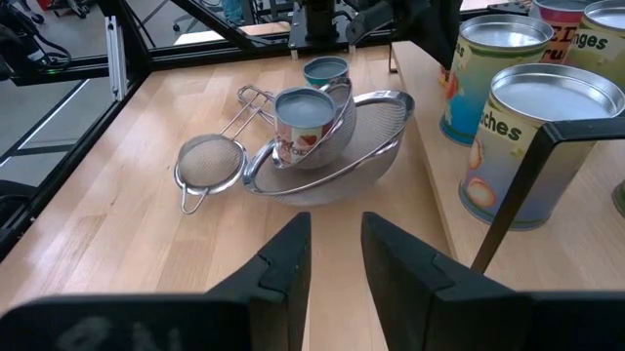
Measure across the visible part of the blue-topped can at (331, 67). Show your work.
Real size ~ 6.3 cm
Opposite edges: (304, 77), (346, 62)
Apparent size = sqrt((346 - 304)**2 + (77 - 62)**2) = 45 px
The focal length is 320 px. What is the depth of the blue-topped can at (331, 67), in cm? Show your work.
Depth = focal length * real size / apparent size = 320 * 6.3 / 45 = 44.8 cm
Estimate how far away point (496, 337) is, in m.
0.044
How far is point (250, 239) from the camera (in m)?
0.312
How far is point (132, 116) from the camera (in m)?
0.512
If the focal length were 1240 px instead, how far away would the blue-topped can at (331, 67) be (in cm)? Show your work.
Depth = focal length * real size / apparent size = 1240 * 6.3 / 45 = 173.6 cm
